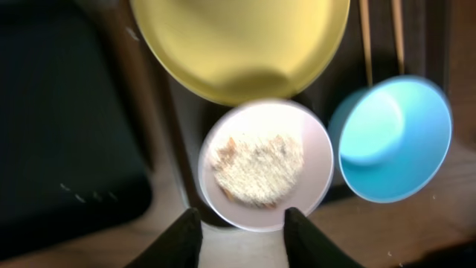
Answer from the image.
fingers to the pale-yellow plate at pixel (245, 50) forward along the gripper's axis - 16.3 centimetres
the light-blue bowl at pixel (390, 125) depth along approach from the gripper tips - 16.8 centimetres
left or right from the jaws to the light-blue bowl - Right
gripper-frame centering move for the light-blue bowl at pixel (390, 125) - Right 16.4 centimetres, down 3.4 centimetres
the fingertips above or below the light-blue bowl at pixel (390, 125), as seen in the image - Below
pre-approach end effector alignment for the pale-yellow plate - Right 0.6 centimetres, up 4.3 centimetres
